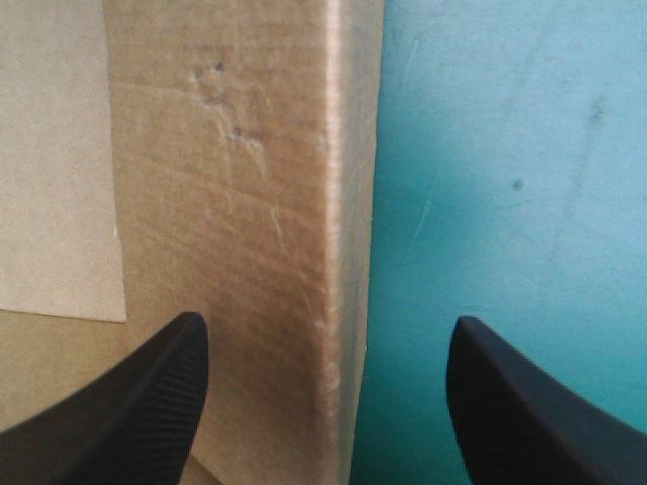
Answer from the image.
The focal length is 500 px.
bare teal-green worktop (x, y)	x=505, y=152
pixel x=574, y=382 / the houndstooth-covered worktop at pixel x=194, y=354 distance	Houndstooth-covered worktop not found
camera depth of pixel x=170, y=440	0.10 metres
